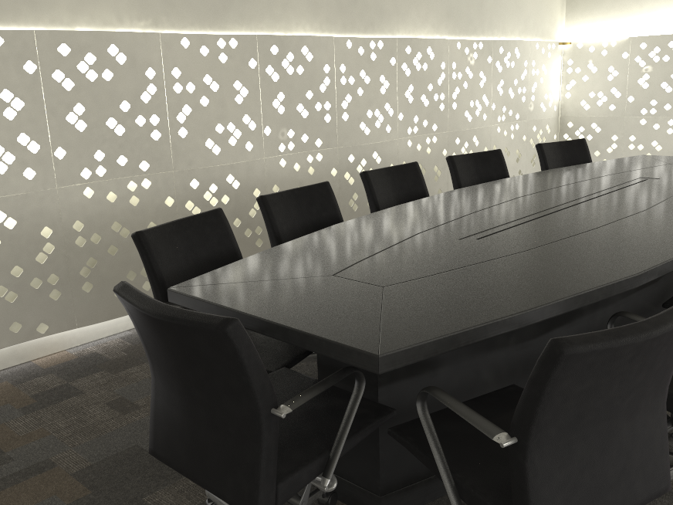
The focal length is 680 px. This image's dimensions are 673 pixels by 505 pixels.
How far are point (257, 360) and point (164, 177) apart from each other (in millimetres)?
2245

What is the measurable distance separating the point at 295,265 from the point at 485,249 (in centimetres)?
58

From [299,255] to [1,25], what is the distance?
5.55 feet

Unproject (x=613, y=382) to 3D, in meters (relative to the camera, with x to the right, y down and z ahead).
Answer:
(0.49, 0.23, 1.21)

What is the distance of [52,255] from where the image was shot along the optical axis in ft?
9.86

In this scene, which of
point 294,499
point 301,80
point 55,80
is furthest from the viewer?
point 301,80

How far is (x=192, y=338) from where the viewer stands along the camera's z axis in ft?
4.39

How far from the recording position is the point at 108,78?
3147mm

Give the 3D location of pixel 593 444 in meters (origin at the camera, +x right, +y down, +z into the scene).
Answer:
(0.48, 0.36, 1.27)

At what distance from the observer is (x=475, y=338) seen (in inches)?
57.8

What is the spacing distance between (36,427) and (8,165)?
1.08 meters

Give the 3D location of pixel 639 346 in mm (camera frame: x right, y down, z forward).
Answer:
(521, 161, 1175)

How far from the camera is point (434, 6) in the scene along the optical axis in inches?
190

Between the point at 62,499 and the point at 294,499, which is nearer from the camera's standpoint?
the point at 294,499

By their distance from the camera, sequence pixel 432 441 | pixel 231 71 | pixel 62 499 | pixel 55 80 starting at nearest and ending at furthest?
pixel 432 441 < pixel 62 499 < pixel 55 80 < pixel 231 71

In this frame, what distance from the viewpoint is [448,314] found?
60.5 inches

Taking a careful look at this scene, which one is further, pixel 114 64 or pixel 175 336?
pixel 114 64

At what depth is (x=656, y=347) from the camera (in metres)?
1.22

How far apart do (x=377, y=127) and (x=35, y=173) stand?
2.30 m

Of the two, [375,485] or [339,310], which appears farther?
[375,485]

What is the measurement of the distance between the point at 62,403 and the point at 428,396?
154 centimetres

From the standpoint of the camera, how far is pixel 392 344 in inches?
54.2

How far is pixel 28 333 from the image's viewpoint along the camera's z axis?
3001 mm
